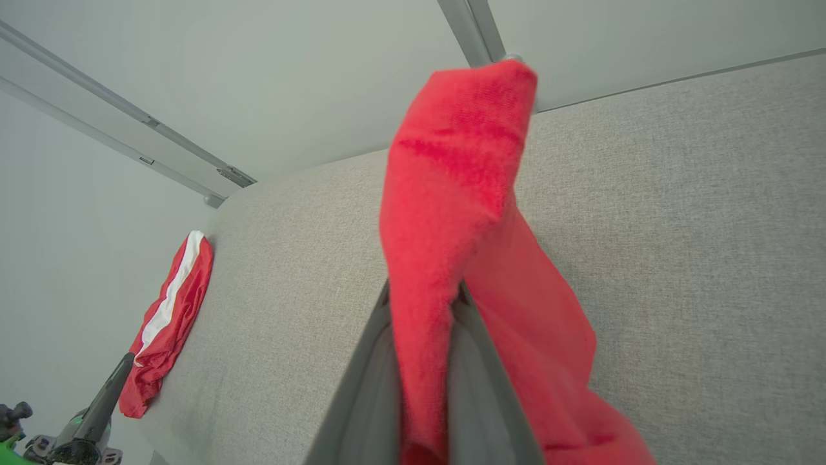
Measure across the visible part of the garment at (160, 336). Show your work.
Physical size ~ 32.1 cm
Opposite edges: (125, 415), (205, 238)
Apparent size = sqrt((205 - 125)**2 + (415 - 238)**2) = 194 px
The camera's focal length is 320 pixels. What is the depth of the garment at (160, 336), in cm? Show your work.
Distance from the camera = focal length * physical size / apparent size = 320 * 32.1 / 194 = 52.9 cm
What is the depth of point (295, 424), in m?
0.322
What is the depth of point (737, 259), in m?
0.191
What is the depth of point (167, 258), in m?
0.956
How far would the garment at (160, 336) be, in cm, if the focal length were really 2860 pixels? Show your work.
Distance from the camera = focal length * physical size / apparent size = 2860 * 32.1 / 194 = 473.2 cm
